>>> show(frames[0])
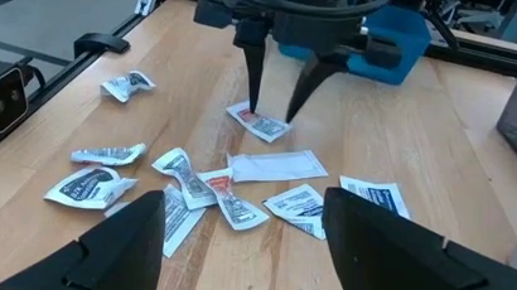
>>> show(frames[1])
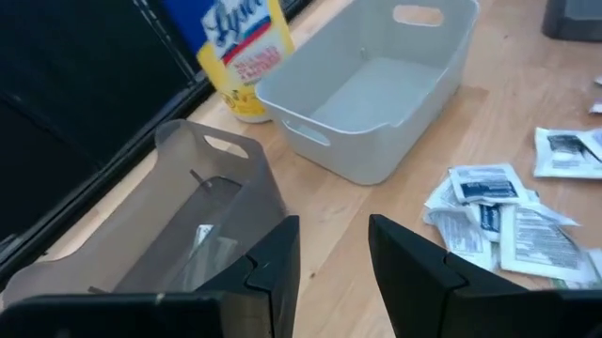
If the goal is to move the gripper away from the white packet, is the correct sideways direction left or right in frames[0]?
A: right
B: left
A
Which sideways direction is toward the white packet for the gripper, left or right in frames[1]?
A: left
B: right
B
